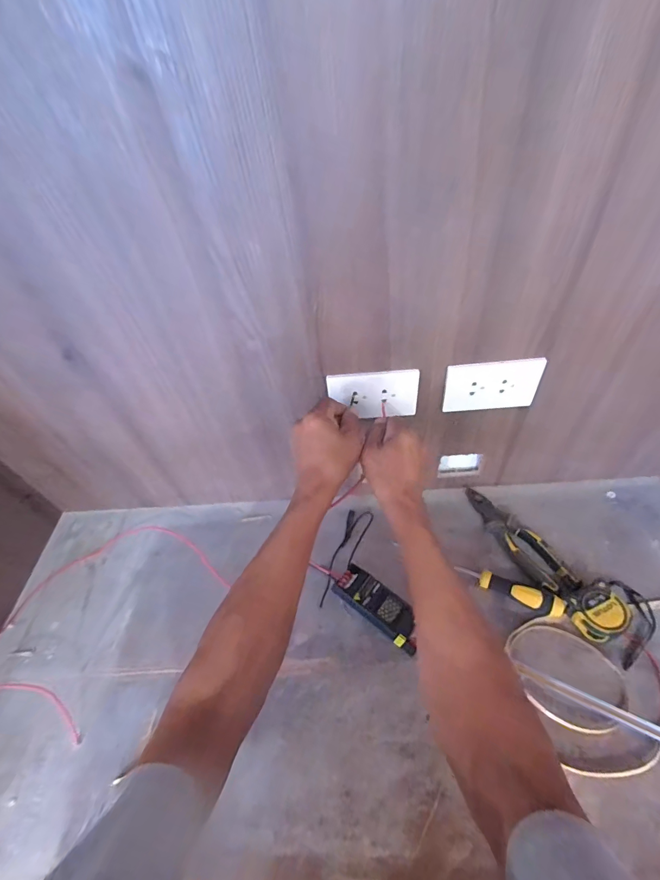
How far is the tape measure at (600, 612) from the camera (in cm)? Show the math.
Edge pixels: (582, 587), (618, 636)
Real size parallel to the image plane ≈ 8.4 cm
Size in pixels = √((618 - 582)² + (636 - 587)²) = 61 px
Focal length ≈ 380 px
Distance from the camera = focal length × real size / size in pixels = 380 × 8.4 / 61 = 52.3 cm
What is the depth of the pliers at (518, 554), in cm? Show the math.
Edge pixels: (468, 487), (569, 595)
Real size parallel to the image plane ≈ 23.6 cm
Size in pixels = √((569 - 468)² + (595 - 487)²) = 148 px
Distance from the camera = focal length × real size / size in pixels = 380 × 23.6 / 148 = 60.6 cm
